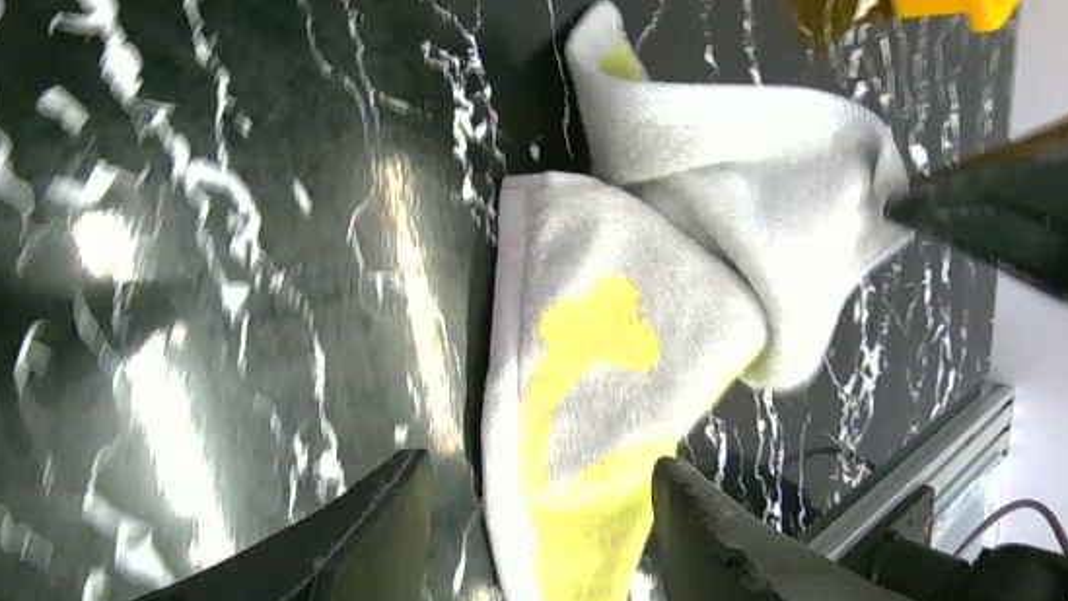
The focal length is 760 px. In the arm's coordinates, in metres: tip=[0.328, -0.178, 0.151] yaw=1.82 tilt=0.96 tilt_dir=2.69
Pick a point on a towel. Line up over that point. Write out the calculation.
Towel: pixel (697, 265)
Where the gripper would land: (258, 372)
Offset right in the picture ≈ 0.150 m
Offset up in the picture ≈ 0.035 m
Picture right, in the arm's axes = (cos(yaw), sin(yaw)) = (cos(1.82), sin(1.82)) = (-0.247, 0.969)
Picture up, in the arm's axes = (-sin(yaw), cos(yaw)) = (-0.969, -0.247)
Move = offset right · picture right + offset up · picture up = 0.150 · (-0.247, 0.969) + 0.035 · (-0.969, -0.247) = (-0.071, 0.137) m
Target = tip + move = (0.328, -0.178) + (-0.071, 0.137) = (0.257, -0.041) m
Distance to move = √((-0.071)² + 0.137²) = 0.154 m
Lined up before moving (within 0.02 m)? 0.154 ≥ 0.02, so no
